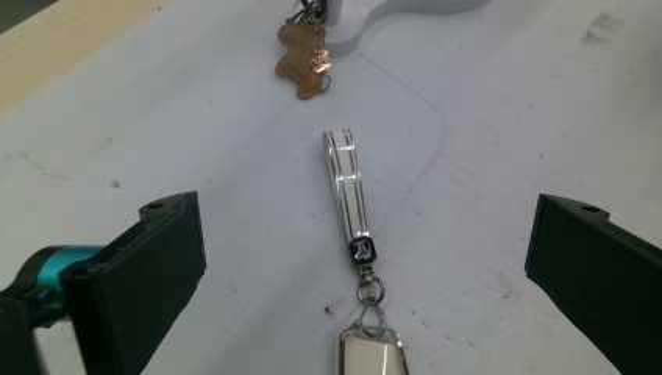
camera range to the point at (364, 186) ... 9in
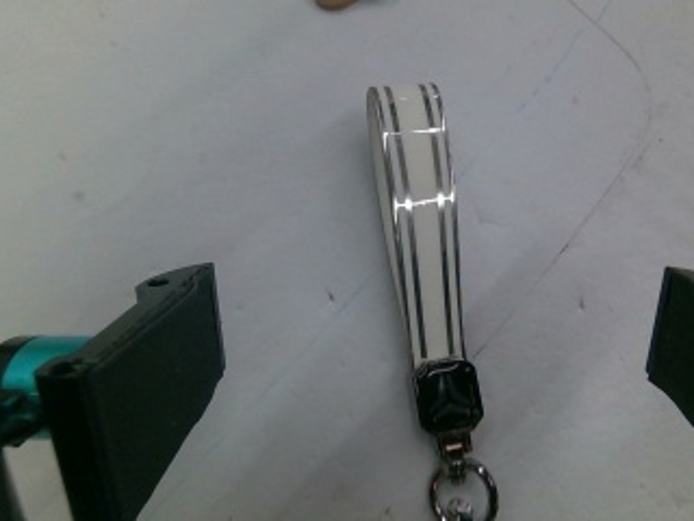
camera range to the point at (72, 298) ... 5in
